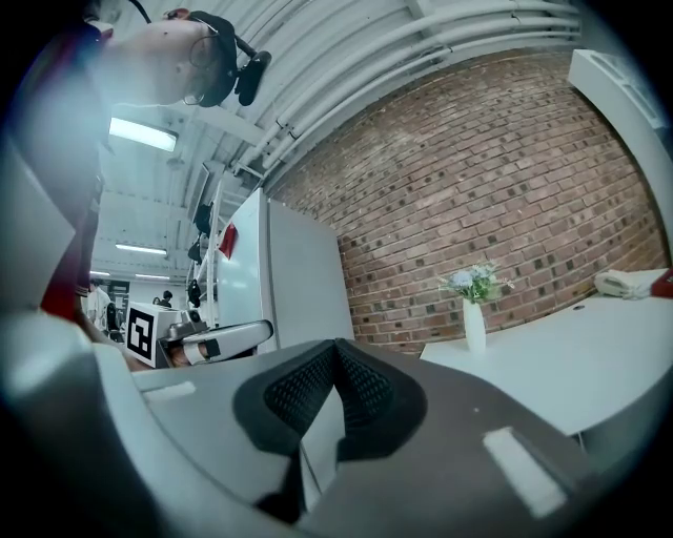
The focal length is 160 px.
Out of the point at (430, 214) and the point at (192, 233), the one further from the camera is the point at (192, 233).
From the look of it, the point at (436, 291) is 0.688 meters from the camera.
From the viewpoint, the point at (236, 192) is farther than the point at (412, 126) by approximately 0.960 meters.
Between the point at (192, 233) and the point at (444, 136), the distance is 4.328 meters.
Measured from the camera, the point at (444, 136) is 0.661 meters away.
